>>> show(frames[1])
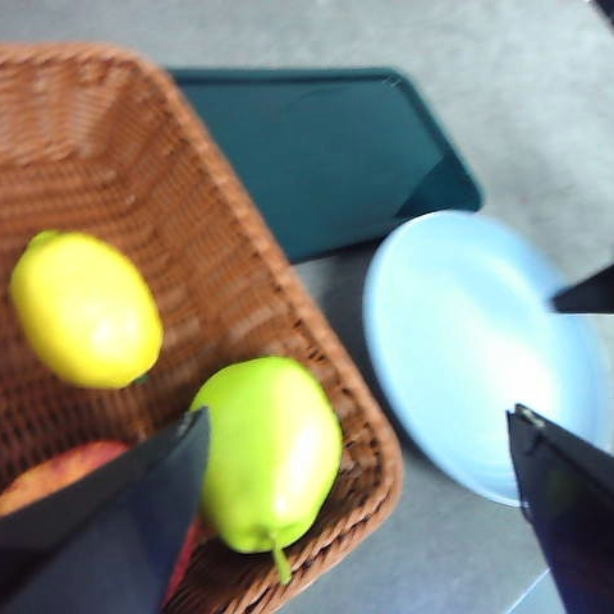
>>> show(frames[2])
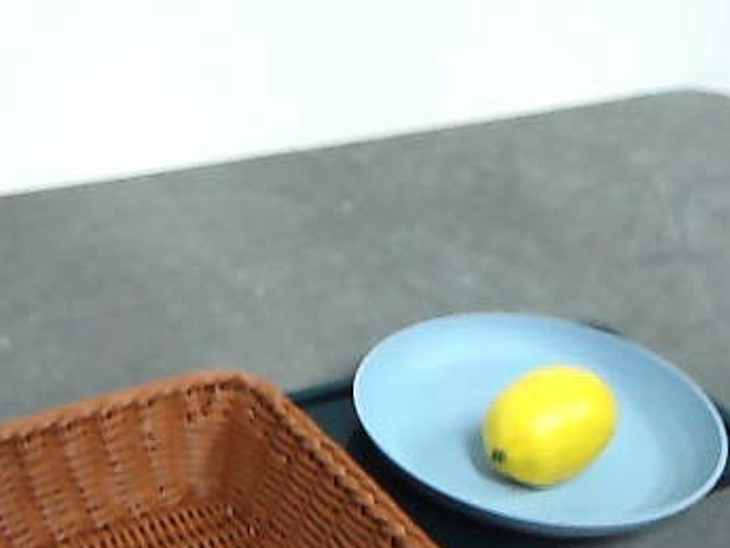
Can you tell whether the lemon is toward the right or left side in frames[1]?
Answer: left
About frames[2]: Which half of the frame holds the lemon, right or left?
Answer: right
